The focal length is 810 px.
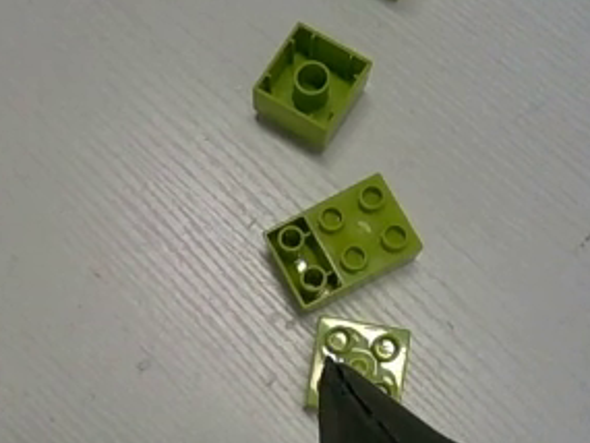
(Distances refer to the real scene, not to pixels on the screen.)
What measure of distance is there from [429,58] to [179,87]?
9.9 centimetres

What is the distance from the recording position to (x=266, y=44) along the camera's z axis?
1.091 ft

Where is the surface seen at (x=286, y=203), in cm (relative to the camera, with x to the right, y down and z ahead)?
(-0.4, -0.6, 31.5)

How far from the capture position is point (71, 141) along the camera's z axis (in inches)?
12.54

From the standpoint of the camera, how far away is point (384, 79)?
330mm

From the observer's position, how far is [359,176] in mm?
319

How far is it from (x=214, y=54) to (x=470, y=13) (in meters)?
0.102

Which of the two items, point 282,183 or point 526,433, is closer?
point 526,433

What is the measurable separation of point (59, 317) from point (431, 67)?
0.174 meters

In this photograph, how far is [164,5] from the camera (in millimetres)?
336

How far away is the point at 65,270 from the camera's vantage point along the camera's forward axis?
0.304m

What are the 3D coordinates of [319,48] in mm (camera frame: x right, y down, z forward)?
(8, -64, 314)

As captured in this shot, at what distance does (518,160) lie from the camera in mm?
323

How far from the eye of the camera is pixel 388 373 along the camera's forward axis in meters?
0.280

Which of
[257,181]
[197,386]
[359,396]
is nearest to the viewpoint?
[359,396]

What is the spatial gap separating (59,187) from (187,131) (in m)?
0.055

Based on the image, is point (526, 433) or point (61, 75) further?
point (61, 75)

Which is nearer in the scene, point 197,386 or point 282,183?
point 197,386

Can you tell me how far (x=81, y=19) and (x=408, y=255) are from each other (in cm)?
16.4

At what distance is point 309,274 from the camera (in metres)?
0.290

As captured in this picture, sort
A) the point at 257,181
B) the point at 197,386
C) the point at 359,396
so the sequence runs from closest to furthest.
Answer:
the point at 359,396 → the point at 197,386 → the point at 257,181

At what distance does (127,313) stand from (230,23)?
0.125 meters

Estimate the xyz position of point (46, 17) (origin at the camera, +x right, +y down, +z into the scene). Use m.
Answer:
(-0.103, -0.085, 0.333)
